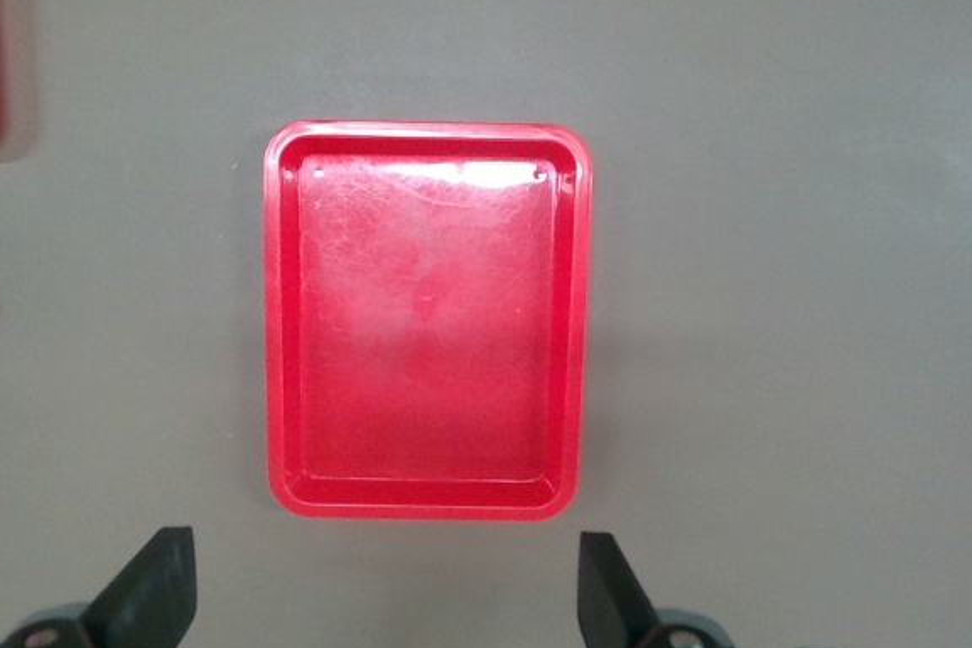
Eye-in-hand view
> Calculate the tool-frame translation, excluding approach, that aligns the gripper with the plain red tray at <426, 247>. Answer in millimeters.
Right by 6 millimeters and up by 65 millimeters.
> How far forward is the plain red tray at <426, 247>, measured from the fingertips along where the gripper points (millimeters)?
404 millimeters.
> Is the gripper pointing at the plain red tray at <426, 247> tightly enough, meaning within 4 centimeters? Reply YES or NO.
NO.
